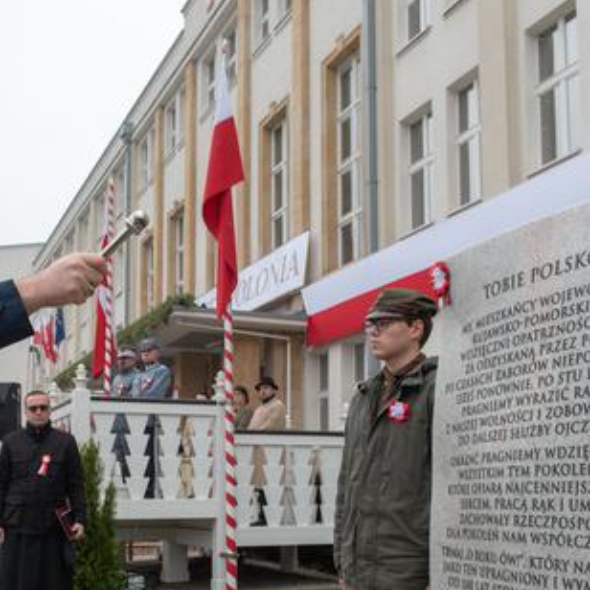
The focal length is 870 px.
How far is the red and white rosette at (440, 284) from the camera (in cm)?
291.6
